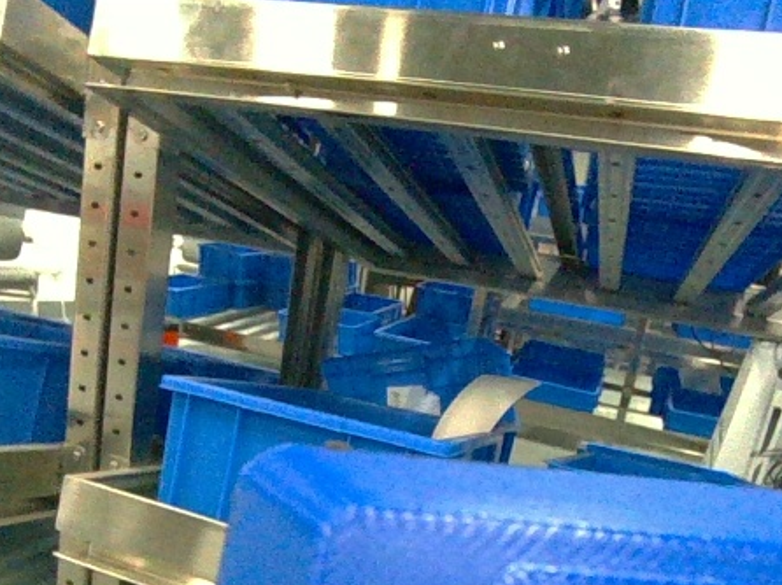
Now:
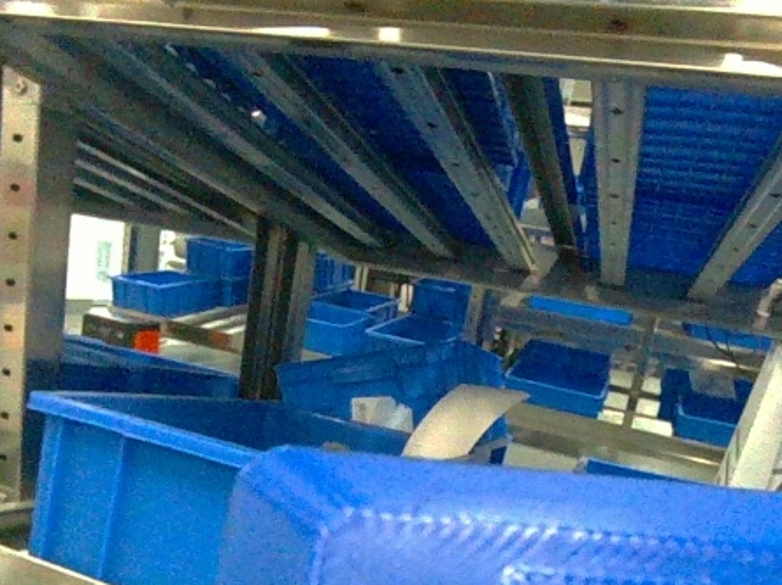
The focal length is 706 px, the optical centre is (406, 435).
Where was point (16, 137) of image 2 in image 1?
[137, 174]
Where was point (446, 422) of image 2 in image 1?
[469, 407]
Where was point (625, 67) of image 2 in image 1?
[624, 146]
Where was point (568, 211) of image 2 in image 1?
[572, 226]
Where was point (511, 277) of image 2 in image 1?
[519, 283]
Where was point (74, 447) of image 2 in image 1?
[198, 417]
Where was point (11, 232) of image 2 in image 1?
[130, 249]
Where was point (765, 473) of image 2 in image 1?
[744, 457]
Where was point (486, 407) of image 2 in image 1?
[503, 394]
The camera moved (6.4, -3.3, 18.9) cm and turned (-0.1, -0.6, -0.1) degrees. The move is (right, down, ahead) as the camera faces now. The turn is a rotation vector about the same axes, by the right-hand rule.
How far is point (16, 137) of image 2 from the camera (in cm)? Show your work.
Match in image 1: (137, 174)
Lens distortion: small
Corrected for the turn = (137, 174) rotated by (0.1, 0.6, 0.1) degrees = (146, 173)
Disparity in x = 146 - 16 = 130 px
Pixels from centre = 146 - 406 = -260 px
Depth = (focal length * move right - pixels from centre * move ahead) / disparity = (706 * 6.4 - (-260) * 18.9) / 130 = (4518.4 - (-4914)) / 130 = 9432.4 / 130 = 72.6 cm
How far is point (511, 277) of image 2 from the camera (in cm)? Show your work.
Match in image 1: (519, 283)
Lens distortion: small
Corrected for the turn = (519, 283) rotated by (0.1, 0.6, 0.1) degrees = (527, 282)
Disparity in x = 527 - 511 = 16 px
Pixels from centre = 527 - 406 = 121 px
Depth = (focal length * move right - pixels from centre * move ahead) / disparity = (706 * 6.4 - 121 * 18.9) / 16 = (4518.4 - 2286.9) / 16 = 2231.5 / 16 = 139.5 cm
